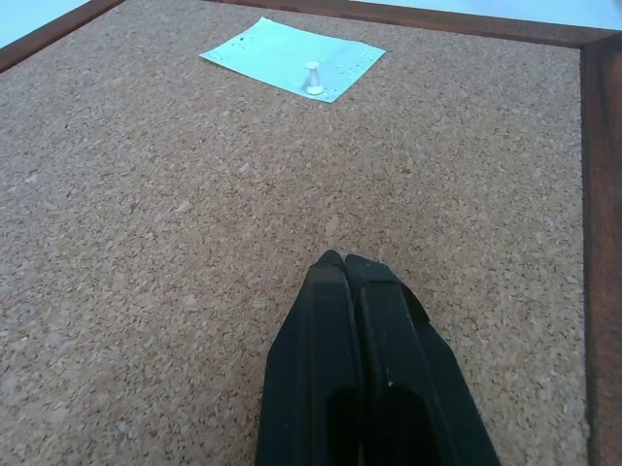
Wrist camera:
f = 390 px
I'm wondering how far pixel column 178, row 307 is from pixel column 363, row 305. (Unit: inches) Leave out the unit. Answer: 2.2
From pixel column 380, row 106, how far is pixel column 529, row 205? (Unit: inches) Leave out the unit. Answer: 2.8
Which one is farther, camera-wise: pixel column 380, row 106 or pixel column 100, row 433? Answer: pixel column 380, row 106
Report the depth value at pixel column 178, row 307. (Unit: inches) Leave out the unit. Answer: 4.0
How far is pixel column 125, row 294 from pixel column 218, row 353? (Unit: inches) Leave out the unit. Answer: 1.3
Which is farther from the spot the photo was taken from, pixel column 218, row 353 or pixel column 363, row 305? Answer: pixel column 218, row 353
